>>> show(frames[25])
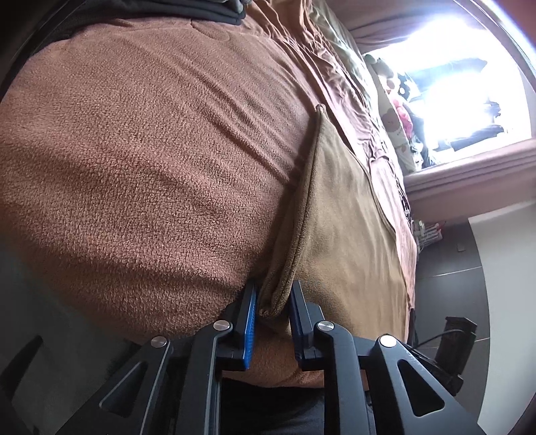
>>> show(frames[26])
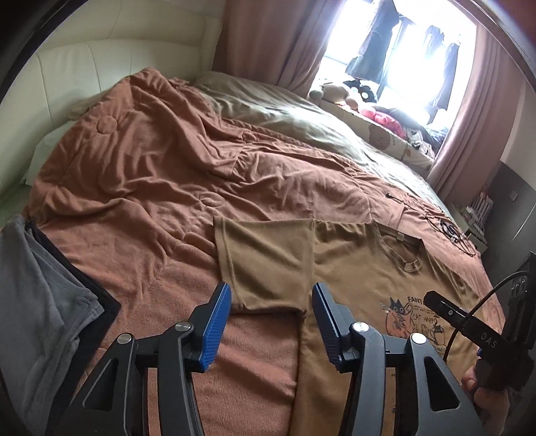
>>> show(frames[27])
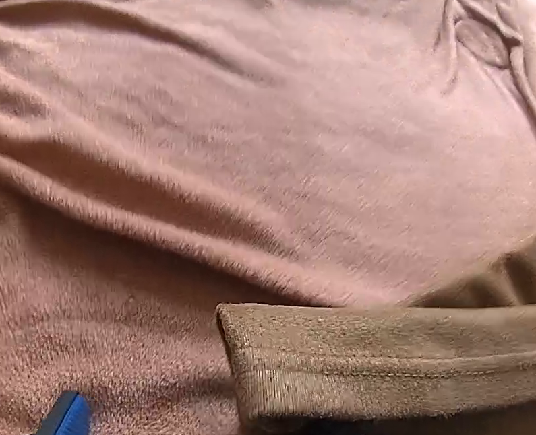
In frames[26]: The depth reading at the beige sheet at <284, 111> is 80.0 cm.
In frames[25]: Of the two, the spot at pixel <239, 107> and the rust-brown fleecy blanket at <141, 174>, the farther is the spot at pixel <239, 107>.
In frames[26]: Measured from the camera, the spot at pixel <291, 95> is 101.3 cm away.
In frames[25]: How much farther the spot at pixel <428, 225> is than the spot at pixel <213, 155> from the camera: 150.8 cm.
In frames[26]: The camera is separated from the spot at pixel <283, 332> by 25.0 cm.
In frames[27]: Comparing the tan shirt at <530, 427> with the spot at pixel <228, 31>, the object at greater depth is the spot at pixel <228, 31>.
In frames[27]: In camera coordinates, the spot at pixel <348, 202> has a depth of 17.0 cm.
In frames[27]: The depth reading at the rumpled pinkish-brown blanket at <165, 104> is 18.6 cm.
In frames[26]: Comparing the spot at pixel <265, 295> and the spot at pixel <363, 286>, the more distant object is the spot at pixel <363, 286>.
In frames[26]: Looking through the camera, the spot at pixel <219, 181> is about 45.6 cm away.
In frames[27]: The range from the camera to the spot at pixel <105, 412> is 10.6 cm.
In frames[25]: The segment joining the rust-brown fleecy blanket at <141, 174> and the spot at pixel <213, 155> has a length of 5.4 cm.
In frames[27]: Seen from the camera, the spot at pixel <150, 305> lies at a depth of 12.9 cm.
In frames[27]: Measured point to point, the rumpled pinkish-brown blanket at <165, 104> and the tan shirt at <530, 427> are 20.9 cm apart.
